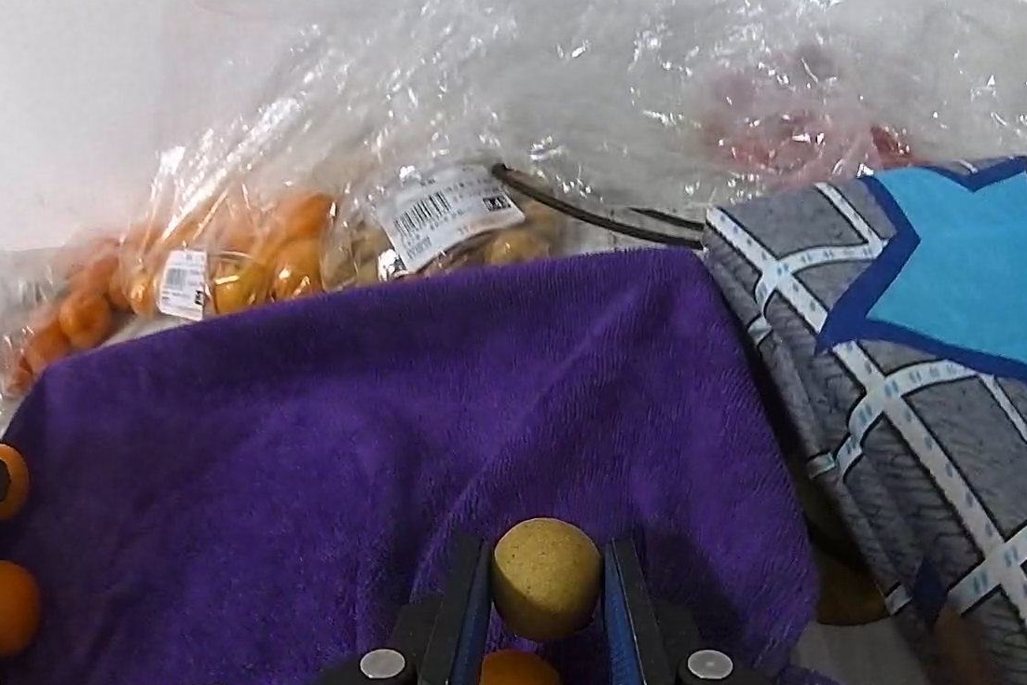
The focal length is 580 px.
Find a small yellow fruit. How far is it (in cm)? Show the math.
Position in the image: (547, 564)
Endpoints: (537, 639), (551, 518)
Size in pixels = √((551 - 537)² + (639 - 518)²) = 122 px
Actual size ≈ 2.5 cm
Distance from the camera = focal length · actual size / size in pixels = 580 · 2.5 / 122 = 11.9 cm
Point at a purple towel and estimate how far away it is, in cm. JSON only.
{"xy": [247, 488], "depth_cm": 18.2}
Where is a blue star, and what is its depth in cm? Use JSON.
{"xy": [978, 278], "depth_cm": 12.9}
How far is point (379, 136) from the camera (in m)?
0.253
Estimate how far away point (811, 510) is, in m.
0.142
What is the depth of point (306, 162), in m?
0.265
